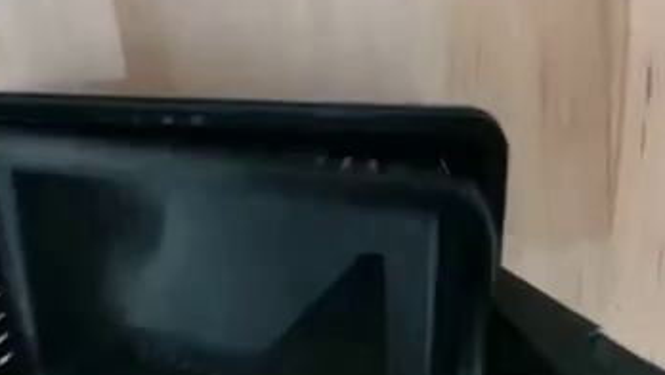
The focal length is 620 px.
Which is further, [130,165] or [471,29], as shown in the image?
[471,29]

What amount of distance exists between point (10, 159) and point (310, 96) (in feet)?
0.304

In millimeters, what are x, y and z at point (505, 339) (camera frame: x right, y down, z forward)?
(23, 20, 82)

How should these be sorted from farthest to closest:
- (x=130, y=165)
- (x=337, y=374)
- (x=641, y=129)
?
(x=641, y=129) → (x=130, y=165) → (x=337, y=374)

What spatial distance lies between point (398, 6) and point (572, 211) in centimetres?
7.9

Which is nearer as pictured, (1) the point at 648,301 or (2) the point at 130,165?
(2) the point at 130,165

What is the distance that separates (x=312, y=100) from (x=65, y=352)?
0.104 meters

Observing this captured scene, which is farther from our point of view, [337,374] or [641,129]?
[641,129]

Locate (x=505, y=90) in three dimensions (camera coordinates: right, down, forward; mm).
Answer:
(50, -28, 174)

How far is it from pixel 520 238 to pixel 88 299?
127 mm

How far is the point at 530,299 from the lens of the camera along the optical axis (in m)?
0.085

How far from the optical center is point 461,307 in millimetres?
91

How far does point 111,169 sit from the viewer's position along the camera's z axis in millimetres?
102

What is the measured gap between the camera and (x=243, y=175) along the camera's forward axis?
0.097m

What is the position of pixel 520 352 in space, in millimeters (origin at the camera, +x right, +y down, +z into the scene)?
(24, 21, 77)

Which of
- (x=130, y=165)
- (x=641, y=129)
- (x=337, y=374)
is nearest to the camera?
(x=337, y=374)

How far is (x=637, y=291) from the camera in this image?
184mm

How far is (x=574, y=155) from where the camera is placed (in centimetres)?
17.6

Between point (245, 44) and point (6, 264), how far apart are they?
0.089m

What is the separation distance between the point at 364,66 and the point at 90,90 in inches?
3.34

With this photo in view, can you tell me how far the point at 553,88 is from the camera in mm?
171

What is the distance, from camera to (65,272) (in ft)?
0.575

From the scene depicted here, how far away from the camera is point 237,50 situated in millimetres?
183
